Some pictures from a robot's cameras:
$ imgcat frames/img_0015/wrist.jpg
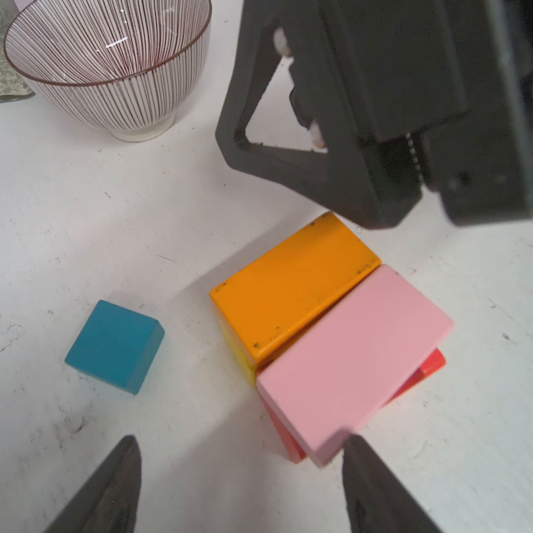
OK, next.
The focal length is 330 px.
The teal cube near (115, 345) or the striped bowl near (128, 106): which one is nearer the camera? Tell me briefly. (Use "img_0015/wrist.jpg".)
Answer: the teal cube
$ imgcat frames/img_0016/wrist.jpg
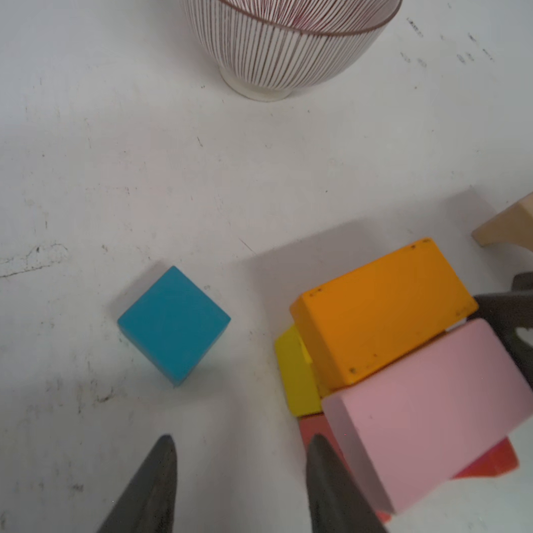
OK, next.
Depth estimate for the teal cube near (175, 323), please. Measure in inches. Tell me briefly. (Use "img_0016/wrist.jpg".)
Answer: Somewhere near 4.8 inches.
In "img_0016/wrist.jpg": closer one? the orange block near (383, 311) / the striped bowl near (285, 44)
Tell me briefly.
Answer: The orange block is nearer the lens.
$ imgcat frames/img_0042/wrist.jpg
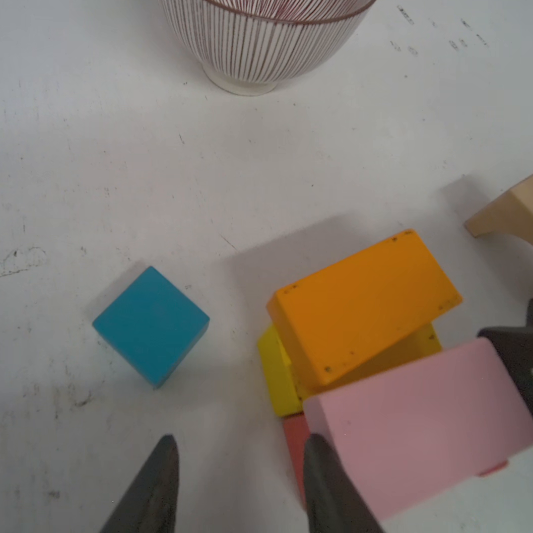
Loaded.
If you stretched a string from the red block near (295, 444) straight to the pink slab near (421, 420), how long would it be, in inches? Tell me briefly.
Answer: Around 1.7 inches.
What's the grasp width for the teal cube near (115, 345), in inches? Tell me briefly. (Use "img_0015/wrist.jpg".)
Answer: It's about 1.3 inches across.
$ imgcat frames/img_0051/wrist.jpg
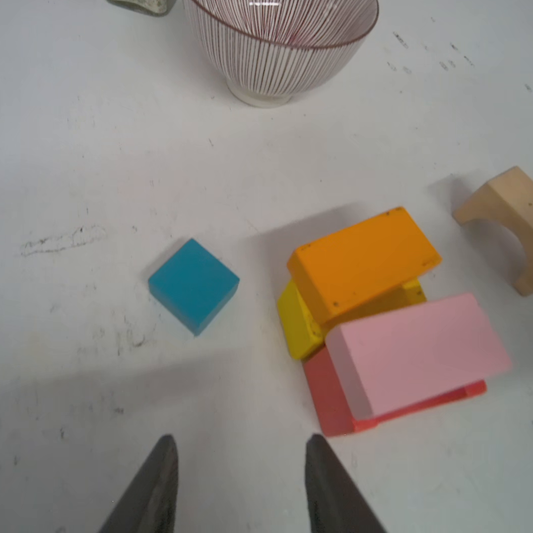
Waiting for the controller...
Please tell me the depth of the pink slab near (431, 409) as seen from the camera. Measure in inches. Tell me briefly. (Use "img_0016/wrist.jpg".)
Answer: Around 3.8 inches.
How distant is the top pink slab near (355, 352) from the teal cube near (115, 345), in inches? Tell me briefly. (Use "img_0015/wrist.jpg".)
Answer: About 3.8 inches, straight-line.
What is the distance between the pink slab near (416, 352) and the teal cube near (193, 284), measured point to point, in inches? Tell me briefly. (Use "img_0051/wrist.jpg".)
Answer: Roughly 3.5 inches in a straight line.
